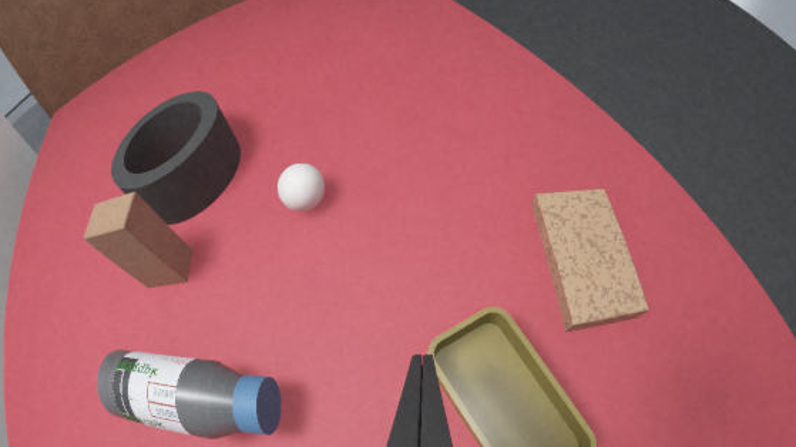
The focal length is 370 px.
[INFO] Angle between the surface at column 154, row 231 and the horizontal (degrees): 90°
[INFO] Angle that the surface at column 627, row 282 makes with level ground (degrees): 0°
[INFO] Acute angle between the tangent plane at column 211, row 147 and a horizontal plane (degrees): 90°
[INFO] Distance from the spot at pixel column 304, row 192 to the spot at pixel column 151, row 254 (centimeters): 10.5 cm
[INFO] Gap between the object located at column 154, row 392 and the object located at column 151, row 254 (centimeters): 5.3 cm
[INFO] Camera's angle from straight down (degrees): 33°
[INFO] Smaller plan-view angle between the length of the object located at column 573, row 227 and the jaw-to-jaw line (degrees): 86°
